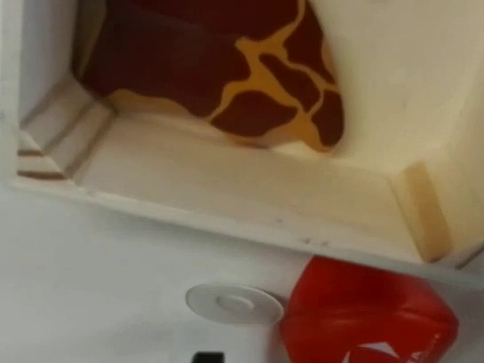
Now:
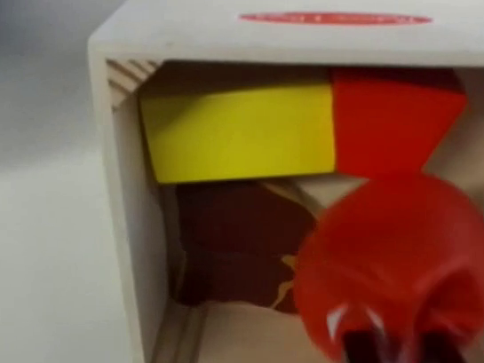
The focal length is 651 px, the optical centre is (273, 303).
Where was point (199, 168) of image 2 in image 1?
out of view
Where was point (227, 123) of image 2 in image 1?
out of view
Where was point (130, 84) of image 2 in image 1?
out of view
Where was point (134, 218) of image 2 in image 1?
out of view
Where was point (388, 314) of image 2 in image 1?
moved
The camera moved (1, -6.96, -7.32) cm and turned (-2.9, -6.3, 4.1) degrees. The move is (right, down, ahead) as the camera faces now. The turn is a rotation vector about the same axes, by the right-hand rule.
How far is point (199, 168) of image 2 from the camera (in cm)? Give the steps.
In image 1: out of view, so can't triangulate
Estimated depth ≈ 20.8 cm
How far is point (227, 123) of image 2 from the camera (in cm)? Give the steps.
In image 1: out of view, so can't triangulate
Estimated depth ≈ 19.8 cm
